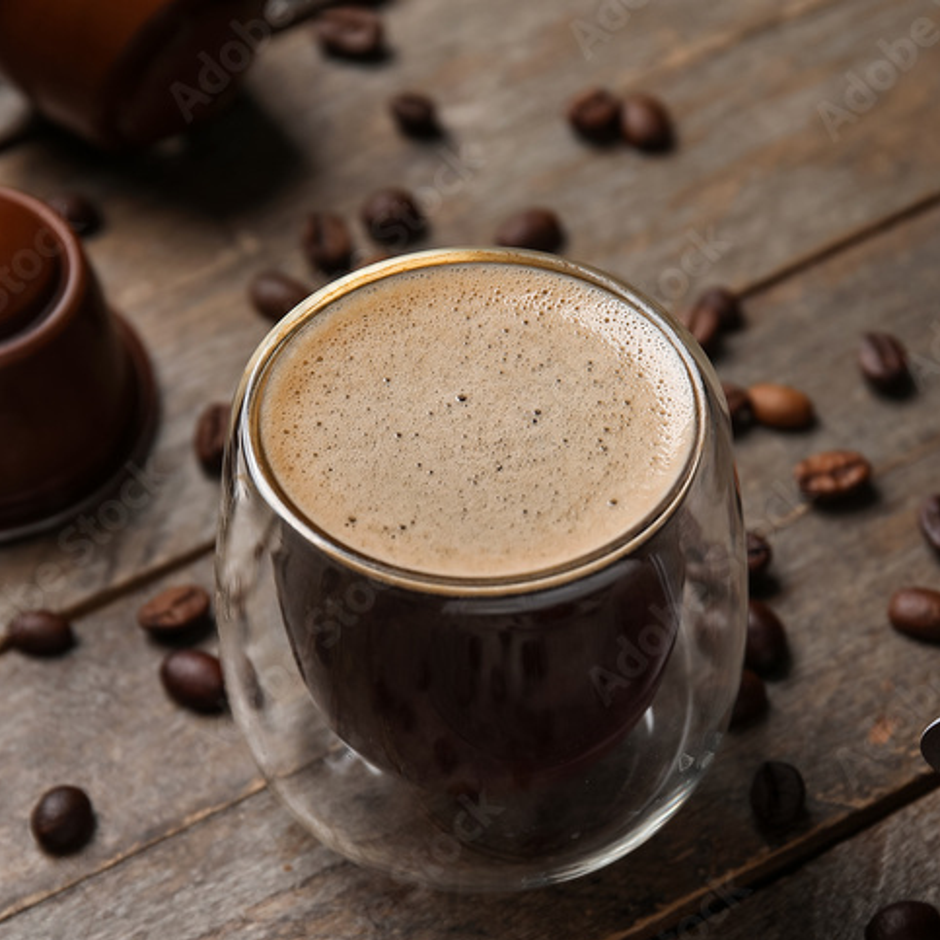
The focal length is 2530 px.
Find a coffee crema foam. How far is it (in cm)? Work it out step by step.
Pixel: (475, 421)
Endpoints: (261, 425), (697, 417)
Size in the image = sqrt((697 - 261)^2 + (425 - 417)^2) = 436 px
Real size: about 5.3 cm
Distance = focal length * real size / size in the image = 2530 * 5.3 / 436 = 30.8 cm
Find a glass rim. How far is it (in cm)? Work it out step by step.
Pixel: (433, 578)
Endpoints: (234, 427), (705, 427)
Size in the image = 705 - 234 = 471 px
Real size: about 5.7 cm
Distance = focal length * real size / size in the image = 2530 * 5.7 / 471 = 30.6 cm
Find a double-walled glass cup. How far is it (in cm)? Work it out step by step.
Pixel: (485, 658)
Endpoints: (228, 658), (742, 647)
Size in the image = sqrt((742 - 228)^2 + (658 - 647)^2) = 514 px
Real size: about 6.6 cm
Distance = focal length * real size / size in the image = 2530 * 6.6 / 514 = 32.5 cm
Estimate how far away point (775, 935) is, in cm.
35.1
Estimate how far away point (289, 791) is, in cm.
35.1
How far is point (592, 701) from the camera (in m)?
0.316
